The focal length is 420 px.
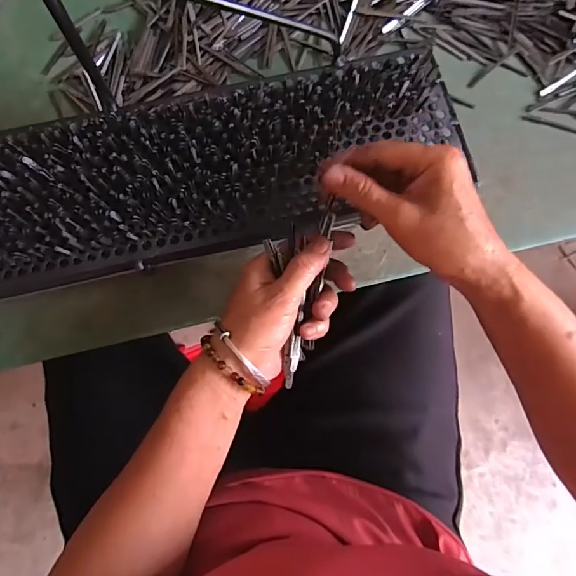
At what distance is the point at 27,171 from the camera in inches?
12.32

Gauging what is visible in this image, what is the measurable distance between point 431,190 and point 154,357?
1.213 feet

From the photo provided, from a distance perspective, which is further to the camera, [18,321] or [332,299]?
[18,321]

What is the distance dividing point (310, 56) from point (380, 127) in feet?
0.46

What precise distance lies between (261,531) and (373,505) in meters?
0.10

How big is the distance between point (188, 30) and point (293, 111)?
0.17 meters

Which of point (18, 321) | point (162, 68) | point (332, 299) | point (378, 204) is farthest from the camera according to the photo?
point (162, 68)

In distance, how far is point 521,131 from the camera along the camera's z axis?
454 millimetres

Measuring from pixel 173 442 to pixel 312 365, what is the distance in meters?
0.21

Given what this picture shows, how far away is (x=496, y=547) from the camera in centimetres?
107.5

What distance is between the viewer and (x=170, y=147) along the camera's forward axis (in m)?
0.33

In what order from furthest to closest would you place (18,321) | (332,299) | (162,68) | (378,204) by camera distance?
(162,68) > (18,321) > (332,299) > (378,204)

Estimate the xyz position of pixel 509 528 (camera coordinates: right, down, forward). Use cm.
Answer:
(46.4, 50.3, 107.5)

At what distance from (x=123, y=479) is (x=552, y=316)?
298 mm

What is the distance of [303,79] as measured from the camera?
356 millimetres

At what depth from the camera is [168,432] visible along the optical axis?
29.9cm

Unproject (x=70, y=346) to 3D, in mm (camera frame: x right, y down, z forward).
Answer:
(-206, 54, 387)

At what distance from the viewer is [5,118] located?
0.41 m

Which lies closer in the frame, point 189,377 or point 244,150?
point 189,377

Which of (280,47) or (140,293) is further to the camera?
(280,47)

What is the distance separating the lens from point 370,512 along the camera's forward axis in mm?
374

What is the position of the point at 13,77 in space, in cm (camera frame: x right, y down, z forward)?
(-30.2, -23.1, 40.0)

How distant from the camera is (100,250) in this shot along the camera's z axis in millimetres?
334
